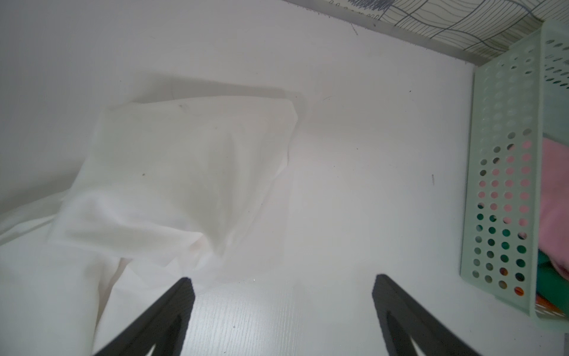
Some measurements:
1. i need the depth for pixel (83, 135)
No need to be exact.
I'd say 0.23 meters.
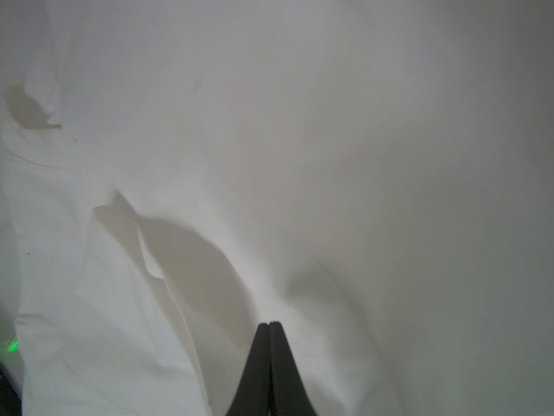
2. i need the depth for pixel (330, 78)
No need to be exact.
I'd say 0.11 meters.
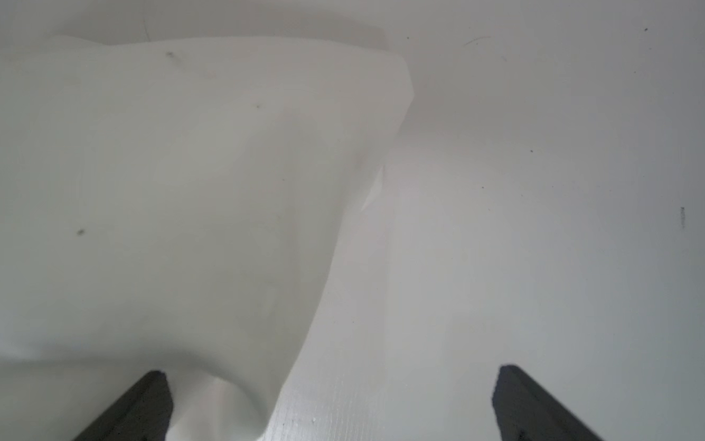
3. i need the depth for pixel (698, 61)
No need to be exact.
I'd say 0.28 meters.
